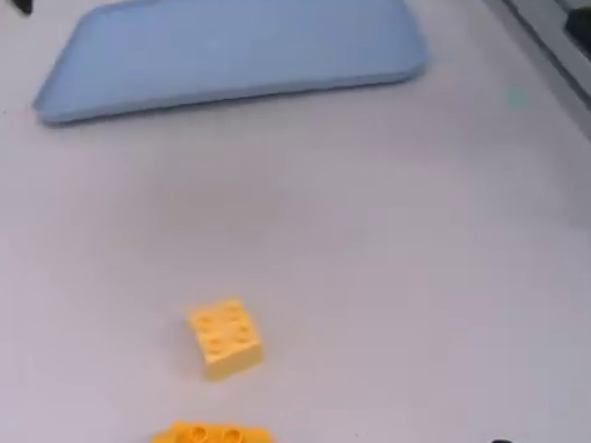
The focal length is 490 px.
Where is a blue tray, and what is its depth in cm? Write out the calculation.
Position in the image: (241, 53)
Edges: (54, 66), (414, 20)
Size in pixels = sqrt((414 - 54)^2 + (66 - 20)^2) = 363 px
Real size ≈ 38.6 cm
Depth = focal length * real size / size in pixels = 490 * 38.6 / 363 = 52.1 cm
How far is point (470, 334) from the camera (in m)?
0.269
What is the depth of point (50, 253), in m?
0.360
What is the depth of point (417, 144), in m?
0.381
